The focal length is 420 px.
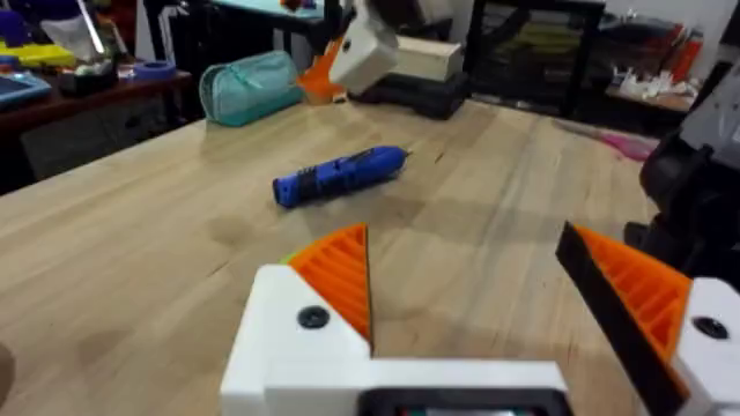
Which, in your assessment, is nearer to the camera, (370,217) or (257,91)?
(370,217)

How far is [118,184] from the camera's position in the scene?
0.56 m

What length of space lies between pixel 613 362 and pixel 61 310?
48.5 centimetres

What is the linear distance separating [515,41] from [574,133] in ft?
3.09

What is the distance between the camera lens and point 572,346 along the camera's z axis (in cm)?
37.5

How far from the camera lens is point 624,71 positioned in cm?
179.7

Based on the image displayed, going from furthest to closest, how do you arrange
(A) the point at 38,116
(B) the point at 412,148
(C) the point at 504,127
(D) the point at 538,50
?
(D) the point at 538,50 → (A) the point at 38,116 → (C) the point at 504,127 → (B) the point at 412,148

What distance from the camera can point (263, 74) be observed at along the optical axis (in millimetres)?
782

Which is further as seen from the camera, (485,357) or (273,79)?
(273,79)

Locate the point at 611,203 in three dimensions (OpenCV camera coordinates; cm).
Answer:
(34.8, -1.2, 59.9)

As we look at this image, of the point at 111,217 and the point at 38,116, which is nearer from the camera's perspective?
the point at 111,217

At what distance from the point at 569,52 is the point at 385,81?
1.04 m

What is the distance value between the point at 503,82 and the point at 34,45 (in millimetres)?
1677

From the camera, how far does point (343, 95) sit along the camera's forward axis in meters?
0.92

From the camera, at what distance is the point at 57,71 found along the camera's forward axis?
1.24m

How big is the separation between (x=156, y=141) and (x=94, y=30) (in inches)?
38.23

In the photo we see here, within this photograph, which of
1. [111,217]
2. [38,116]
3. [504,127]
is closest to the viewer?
[111,217]

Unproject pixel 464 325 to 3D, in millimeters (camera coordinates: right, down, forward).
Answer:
(90, 104, 388)

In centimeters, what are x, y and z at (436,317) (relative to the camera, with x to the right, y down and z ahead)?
(6.5, 9.8, 39.4)

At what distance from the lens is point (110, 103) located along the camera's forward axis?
1.18 m

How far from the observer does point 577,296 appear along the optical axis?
1.407 ft

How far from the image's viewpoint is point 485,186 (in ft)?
2.03

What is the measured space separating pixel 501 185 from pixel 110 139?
99.65 inches
